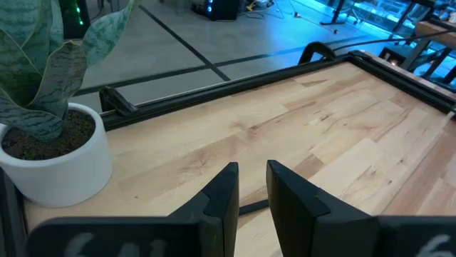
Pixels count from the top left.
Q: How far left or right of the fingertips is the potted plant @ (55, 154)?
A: Roughly 179 mm left.
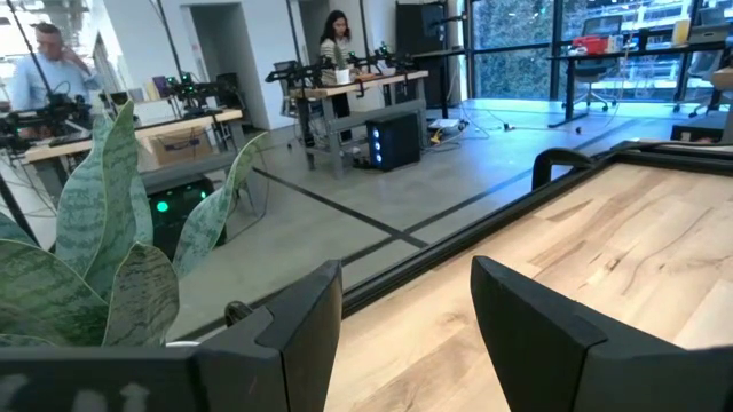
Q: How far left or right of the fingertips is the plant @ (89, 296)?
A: Roughly 140 mm left.
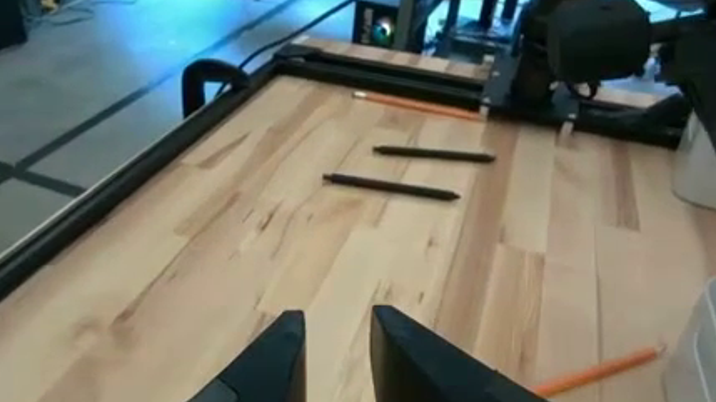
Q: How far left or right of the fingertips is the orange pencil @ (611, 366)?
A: Roughly 229 mm right.
